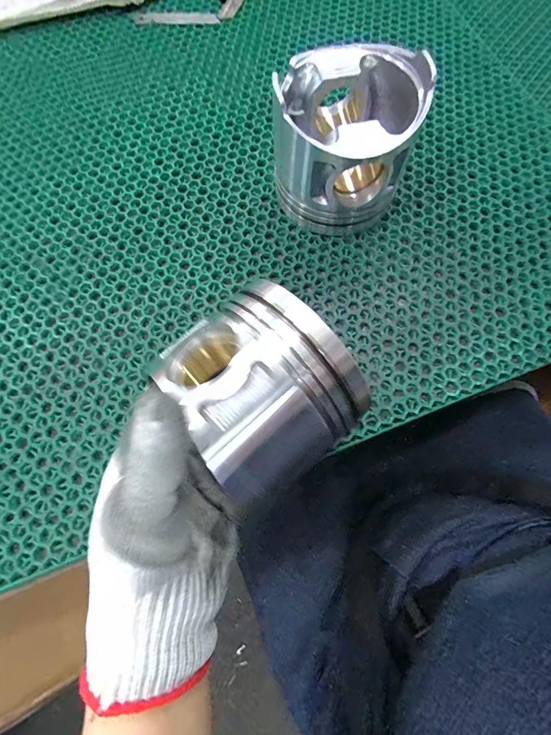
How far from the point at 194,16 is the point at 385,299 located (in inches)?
16.23

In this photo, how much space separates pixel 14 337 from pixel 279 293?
0.820ft

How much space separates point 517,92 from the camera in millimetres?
373

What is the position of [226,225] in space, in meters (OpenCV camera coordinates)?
(-0.046, -0.133, 0.331)

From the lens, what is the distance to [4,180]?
13.73 inches

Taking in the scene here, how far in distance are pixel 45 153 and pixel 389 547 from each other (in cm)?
52.0

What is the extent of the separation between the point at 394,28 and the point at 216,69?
21.2cm

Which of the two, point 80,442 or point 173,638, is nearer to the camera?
point 173,638

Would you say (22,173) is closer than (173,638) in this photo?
No

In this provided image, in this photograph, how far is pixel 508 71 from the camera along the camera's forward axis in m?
0.385

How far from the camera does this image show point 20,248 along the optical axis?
32.5 centimetres

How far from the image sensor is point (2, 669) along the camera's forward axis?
0.574m

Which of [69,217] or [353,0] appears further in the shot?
[353,0]

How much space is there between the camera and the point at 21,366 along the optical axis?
29.3cm

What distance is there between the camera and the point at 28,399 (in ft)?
0.934

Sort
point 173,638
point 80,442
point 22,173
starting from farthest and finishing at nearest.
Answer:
point 22,173 → point 80,442 → point 173,638

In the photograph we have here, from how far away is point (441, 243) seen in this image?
32.3 cm

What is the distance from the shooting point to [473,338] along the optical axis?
0.974ft

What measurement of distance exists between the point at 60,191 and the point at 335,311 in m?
0.292

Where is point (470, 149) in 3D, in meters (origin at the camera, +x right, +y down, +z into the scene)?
(0.194, -0.216, 0.351)

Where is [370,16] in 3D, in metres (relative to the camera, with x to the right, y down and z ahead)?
(0.110, -0.408, 0.411)

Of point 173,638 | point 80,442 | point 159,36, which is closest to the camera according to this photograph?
point 173,638

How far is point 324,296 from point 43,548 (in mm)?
290
